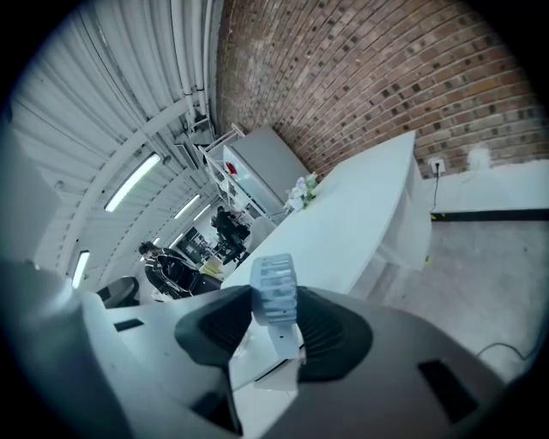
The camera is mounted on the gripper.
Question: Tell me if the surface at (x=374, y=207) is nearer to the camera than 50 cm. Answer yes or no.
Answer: Yes

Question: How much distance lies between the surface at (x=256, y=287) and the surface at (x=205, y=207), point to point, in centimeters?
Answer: 478.1 cm

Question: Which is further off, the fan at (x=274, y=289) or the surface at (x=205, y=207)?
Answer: The surface at (x=205, y=207)

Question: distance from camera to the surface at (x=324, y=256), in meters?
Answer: 0.326 m

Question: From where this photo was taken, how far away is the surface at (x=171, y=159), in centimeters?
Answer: 233.0 cm

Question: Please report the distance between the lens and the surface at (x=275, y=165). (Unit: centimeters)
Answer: 124.3 cm

